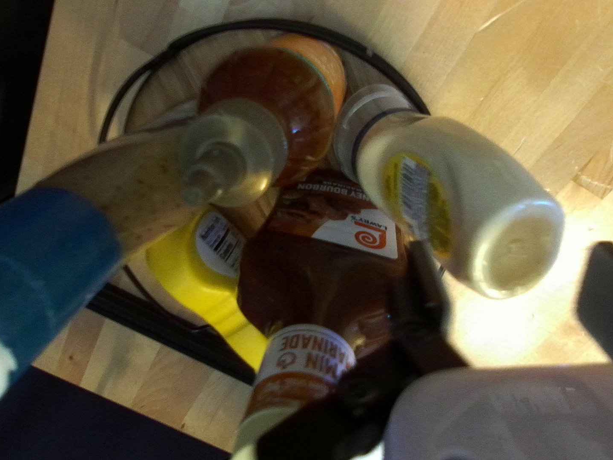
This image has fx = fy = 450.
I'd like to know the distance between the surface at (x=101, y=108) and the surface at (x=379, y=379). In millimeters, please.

My estimate is 306 millimeters.

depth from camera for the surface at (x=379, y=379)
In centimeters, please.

Maybe 10.3 centimeters.

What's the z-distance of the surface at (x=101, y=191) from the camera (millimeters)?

Its depth is about 160 millimeters.

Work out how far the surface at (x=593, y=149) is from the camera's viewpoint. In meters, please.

The surface at (x=593, y=149) sits about 0.290 meters away.

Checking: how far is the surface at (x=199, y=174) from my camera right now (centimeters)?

That's 13.7 centimeters.

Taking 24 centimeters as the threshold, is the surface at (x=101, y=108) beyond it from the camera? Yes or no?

yes

